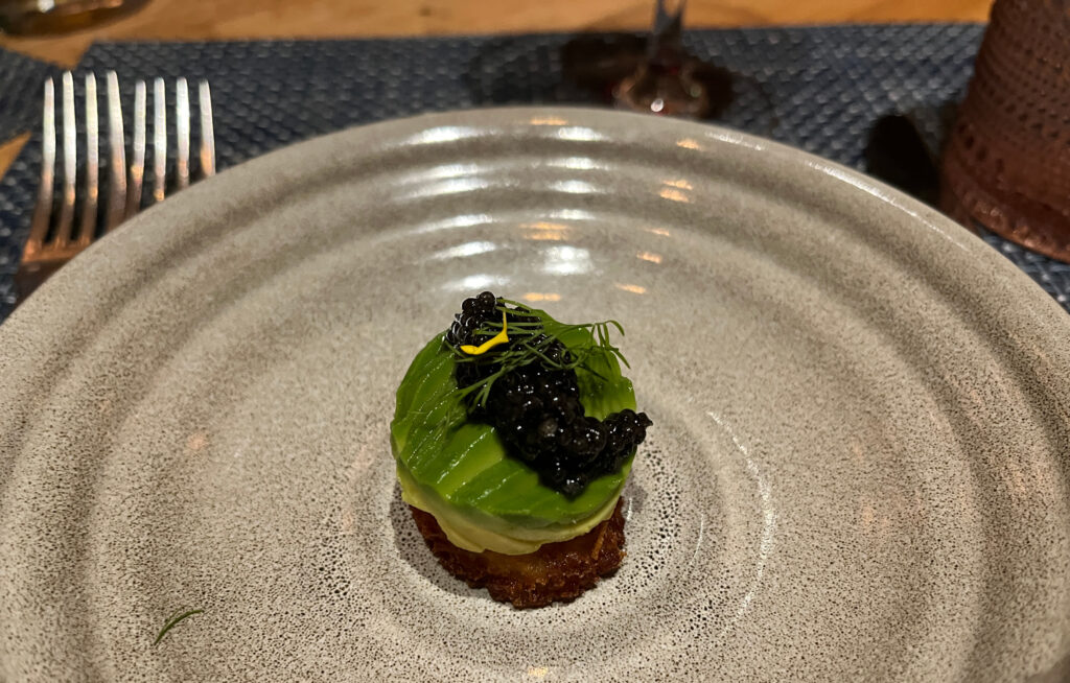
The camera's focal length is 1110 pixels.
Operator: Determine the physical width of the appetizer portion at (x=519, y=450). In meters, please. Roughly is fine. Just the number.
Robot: 0.05
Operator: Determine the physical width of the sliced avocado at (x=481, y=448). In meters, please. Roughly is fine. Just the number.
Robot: 0.05
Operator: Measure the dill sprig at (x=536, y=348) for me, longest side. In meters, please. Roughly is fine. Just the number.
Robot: 0.04
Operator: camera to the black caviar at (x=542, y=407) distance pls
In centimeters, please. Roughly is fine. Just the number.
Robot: 23
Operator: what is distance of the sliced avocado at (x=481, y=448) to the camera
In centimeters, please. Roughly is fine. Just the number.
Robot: 24
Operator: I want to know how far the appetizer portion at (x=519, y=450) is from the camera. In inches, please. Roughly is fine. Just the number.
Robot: 9
